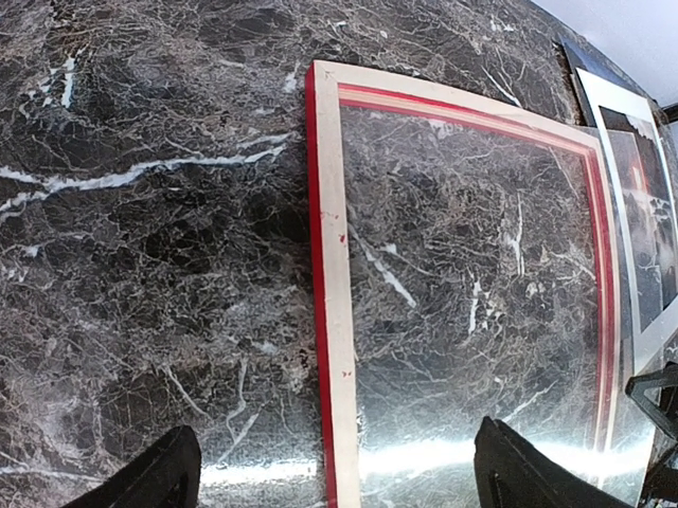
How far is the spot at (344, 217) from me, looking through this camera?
20.9 cm
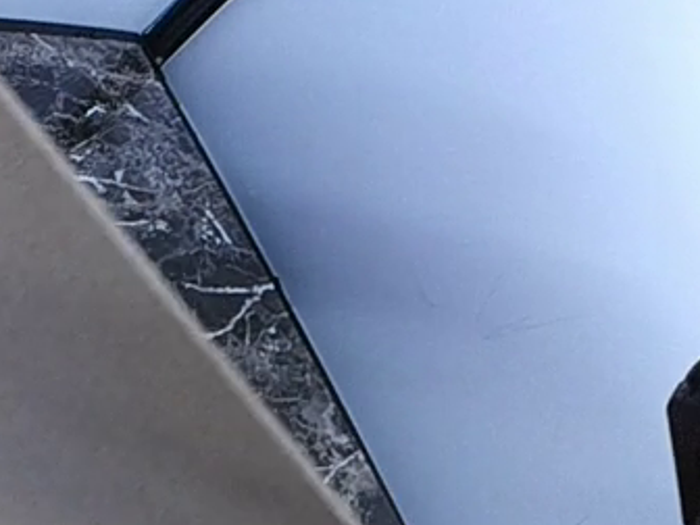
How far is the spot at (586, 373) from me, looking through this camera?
61.9 cm
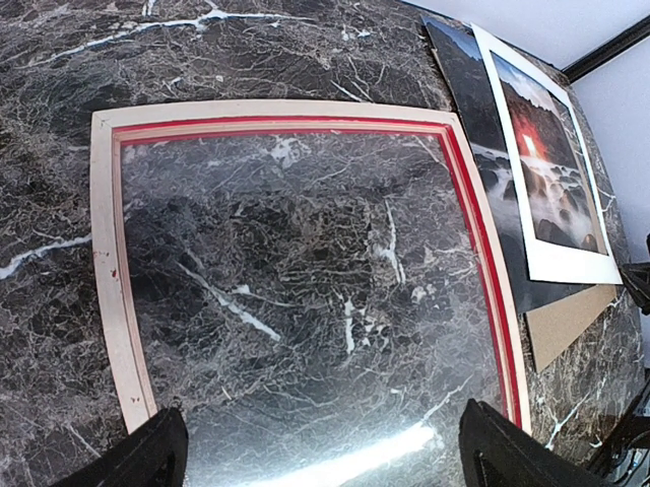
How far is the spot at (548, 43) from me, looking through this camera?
51.7 cm
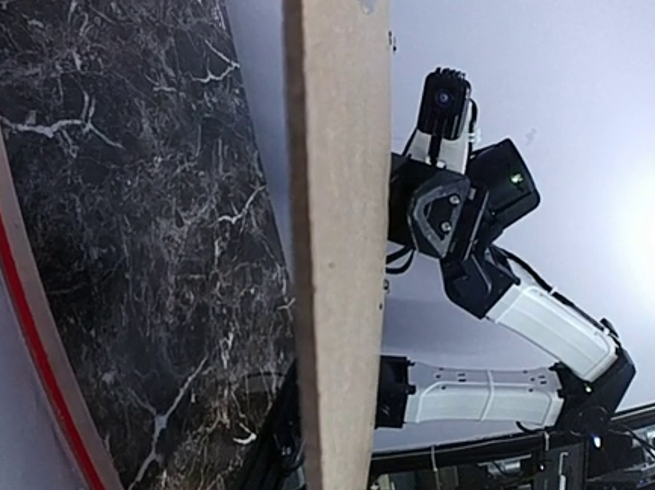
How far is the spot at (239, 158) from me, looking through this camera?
62.4 cm
